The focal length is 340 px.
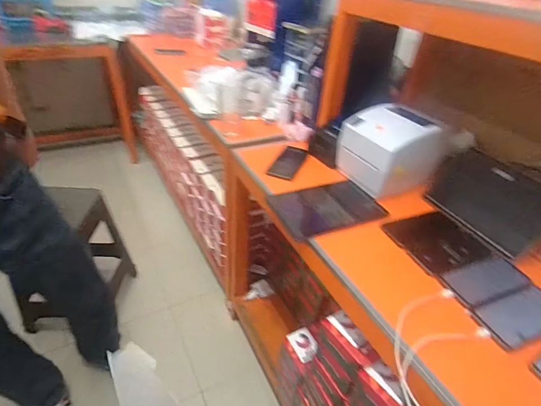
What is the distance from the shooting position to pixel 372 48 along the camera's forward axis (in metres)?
1.070

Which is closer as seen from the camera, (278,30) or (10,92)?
(10,92)

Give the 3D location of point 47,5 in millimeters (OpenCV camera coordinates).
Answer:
(-1465, -1298, 2218)

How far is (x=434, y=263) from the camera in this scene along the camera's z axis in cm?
66.1

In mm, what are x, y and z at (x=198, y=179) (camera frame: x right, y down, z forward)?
(-298, -97, 1401)

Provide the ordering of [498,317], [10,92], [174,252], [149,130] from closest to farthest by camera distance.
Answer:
[498,317], [10,92], [174,252], [149,130]

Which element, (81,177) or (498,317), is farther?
(81,177)

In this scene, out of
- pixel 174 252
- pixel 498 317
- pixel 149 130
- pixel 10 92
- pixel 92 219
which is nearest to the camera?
pixel 498 317

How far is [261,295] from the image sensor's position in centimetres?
135.3

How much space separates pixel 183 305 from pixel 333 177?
0.926 m

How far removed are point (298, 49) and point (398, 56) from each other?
0.438m

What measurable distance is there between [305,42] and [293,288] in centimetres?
95.3

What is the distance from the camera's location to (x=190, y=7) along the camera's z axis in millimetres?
2101

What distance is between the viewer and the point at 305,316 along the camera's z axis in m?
1.119

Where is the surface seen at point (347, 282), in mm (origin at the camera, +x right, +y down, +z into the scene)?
(143, 147, 627)

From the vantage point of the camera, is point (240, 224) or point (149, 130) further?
point (149, 130)

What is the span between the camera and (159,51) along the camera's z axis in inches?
72.10

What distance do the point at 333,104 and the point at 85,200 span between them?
36.03 inches

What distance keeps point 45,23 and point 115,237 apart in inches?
54.24

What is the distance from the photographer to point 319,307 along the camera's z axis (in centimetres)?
106.3

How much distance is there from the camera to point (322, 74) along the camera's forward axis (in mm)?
1072

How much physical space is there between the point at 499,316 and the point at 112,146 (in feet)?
7.762

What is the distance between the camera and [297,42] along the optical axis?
136.1cm
